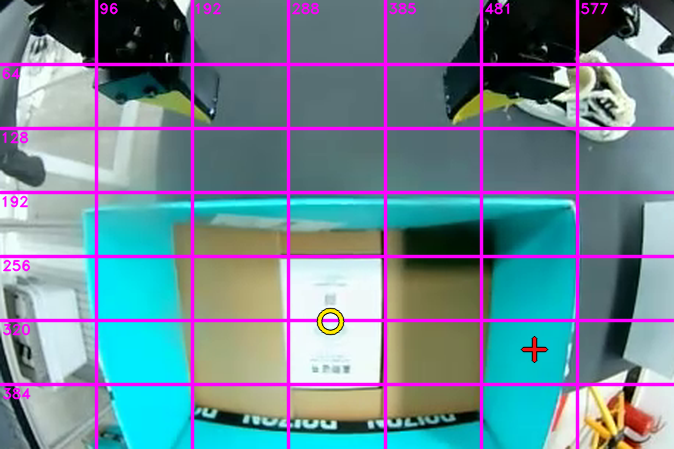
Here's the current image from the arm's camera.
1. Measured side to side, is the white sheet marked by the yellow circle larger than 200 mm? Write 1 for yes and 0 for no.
0
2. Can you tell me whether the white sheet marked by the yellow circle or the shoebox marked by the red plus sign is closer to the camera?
shoebox
